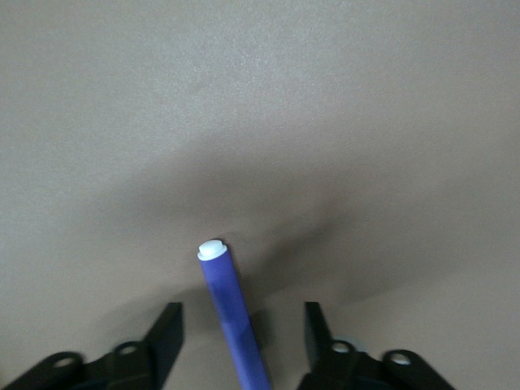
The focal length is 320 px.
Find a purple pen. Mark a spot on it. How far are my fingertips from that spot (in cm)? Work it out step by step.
Where the fingertips would meet: at (242, 317), depth ~ 16.4 cm
Purple pen: at (231, 313), depth ~ 15.6 cm
Ahead = object depth - fingertip depth = 15.6 - 16.4 = -0.8 cm
Right of the fingertips ~ -0.5 cm
Down from the fingertips ~ -0.5 cm
Total distance = sqrt(ahead**2 + right**2 + down**2) = sqrt((-0.8)**2 + (-0.5)**2 + (-0.5)**2) = 1.1 cm
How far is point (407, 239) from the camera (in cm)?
16.6
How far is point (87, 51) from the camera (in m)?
0.14
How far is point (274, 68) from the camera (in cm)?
14.6
